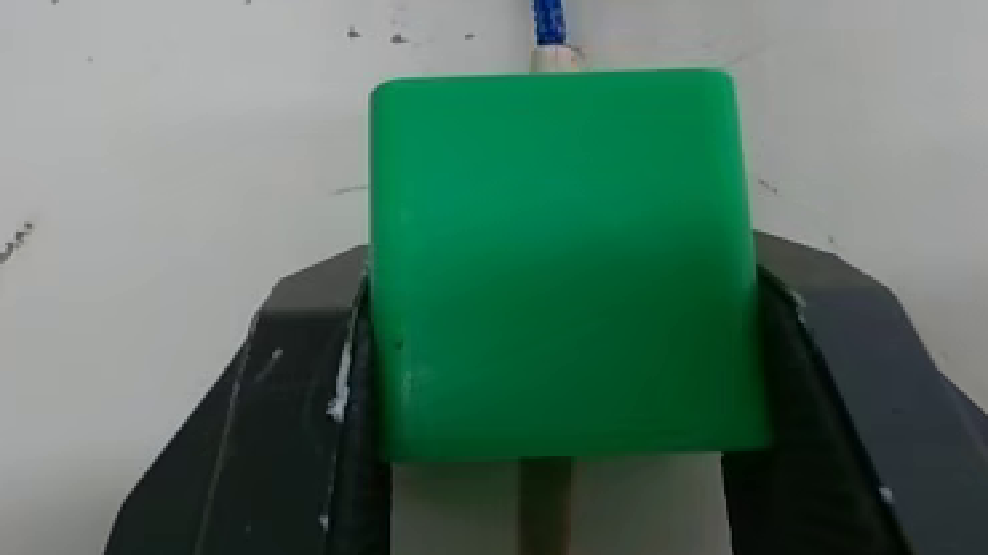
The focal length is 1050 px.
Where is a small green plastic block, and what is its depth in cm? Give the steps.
Pixel: (564, 265)
Edges: (373, 272), (754, 258)
Size in pixels = sqrt((754 - 373)**2 + (272 - 258)**2) = 381 px
Real size ~ 2.9 cm
Depth = focal length * real size / size in pixels = 1050 * 2.9 / 381 = 8.0 cm
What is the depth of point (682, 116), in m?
0.082
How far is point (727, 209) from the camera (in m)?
0.079
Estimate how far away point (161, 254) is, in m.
0.109
